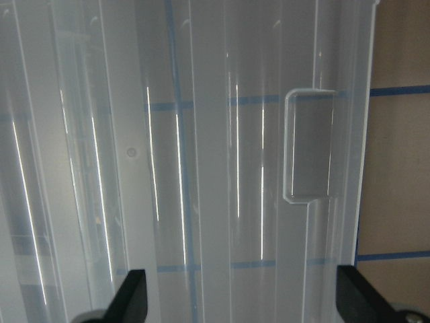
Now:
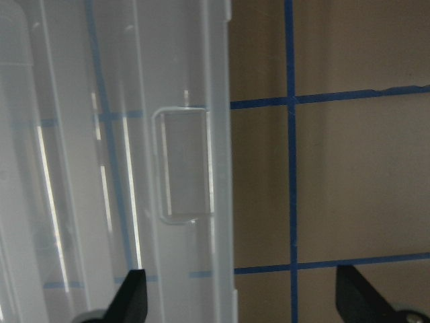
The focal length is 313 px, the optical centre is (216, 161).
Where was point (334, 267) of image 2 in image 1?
[392, 259]
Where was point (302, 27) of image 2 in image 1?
[377, 22]
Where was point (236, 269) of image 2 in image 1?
hidden
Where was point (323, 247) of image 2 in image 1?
[383, 240]
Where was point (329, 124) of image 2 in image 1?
[397, 117]
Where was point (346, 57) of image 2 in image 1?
[418, 52]
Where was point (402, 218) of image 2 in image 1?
out of view
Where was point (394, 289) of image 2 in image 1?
out of view
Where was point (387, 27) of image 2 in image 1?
out of view
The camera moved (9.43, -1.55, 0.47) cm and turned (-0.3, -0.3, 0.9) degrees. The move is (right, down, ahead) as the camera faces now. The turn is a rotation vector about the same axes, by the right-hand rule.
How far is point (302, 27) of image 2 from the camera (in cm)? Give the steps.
In image 1: (377, 22)
Lens distortion: small
Corrected for the turn = (377, 22) rotated by (0.3, 0.3, -0.9) degrees = (377, 17)
Parallax in x = 377 - 302 = 75 px
Pixels from centre = 377 - 216 = 161 px
Depth = (focal length · move right - pixels from centre · move ahead) / parallax = (313 · 9.43 - 161 · 0.47) / 75 = (2951.59 - 75.67) / 75 = 2875.92 / 75 = 38.3 cm
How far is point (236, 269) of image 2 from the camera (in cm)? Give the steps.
In image 1: hidden, so can't triangulate
Depth ≈ 45.9 cm
